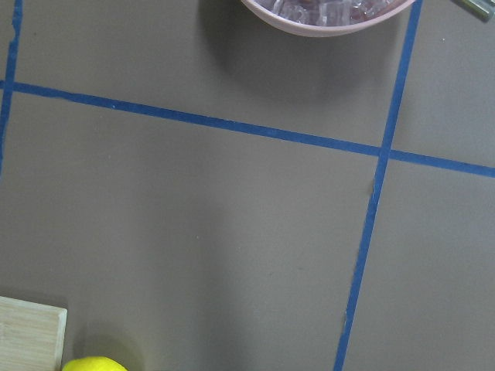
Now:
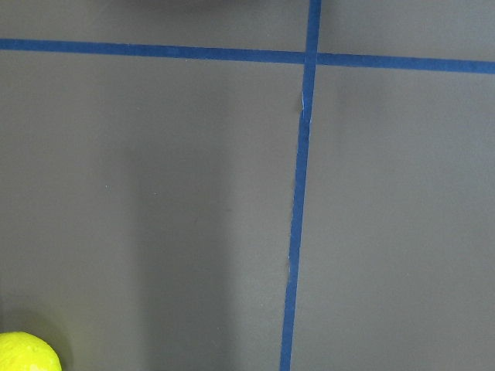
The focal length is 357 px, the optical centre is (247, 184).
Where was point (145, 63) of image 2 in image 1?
[247, 139]
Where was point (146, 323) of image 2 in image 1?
[215, 357]
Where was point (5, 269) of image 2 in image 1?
[94, 299]
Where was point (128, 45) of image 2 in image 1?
[234, 122]
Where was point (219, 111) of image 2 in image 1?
[303, 186]
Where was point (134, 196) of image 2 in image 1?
[221, 248]
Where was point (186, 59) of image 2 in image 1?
[282, 140]
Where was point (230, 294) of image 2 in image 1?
[291, 339]
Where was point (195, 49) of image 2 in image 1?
[290, 133]
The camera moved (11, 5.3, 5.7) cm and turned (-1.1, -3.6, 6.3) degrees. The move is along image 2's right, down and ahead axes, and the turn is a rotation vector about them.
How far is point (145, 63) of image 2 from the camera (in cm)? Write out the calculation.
Same point in image 1: (247, 139)
Lens distortion: small
Corrected for the turn = (247, 139) rotated by (1.1, 3.6, -6.3) degrees = (264, 131)
Disparity in x = 264 - 145 = 119 px
Pixels from centre = 264 - 247 = 17 px
Depth = (focal length * move right - pixels from centre * move ahead) / disparity = (357 * 11 - 17 * 5.7) / 119 = (3927 - 96.9) / 119 = 3830.1 / 119 = 32.2 cm
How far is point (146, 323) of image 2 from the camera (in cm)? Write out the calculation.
Same point in image 1: (215, 357)
Lens distortion: small
Corrected for the turn = (215, 357) rotated by (1.1, 3.6, -6.3) degrees = (256, 349)
Disparity in x = 256 - 146 = 110 px
Pixels from centre = 256 - 247 = 9 px
Depth = (focal length * move right - pixels from centre * move ahead) / disparity = (357 * 11 - 9 * 5.7) / 110 = (3927 - 51.3) / 110 = 3875.7 / 110 = 35.2 cm
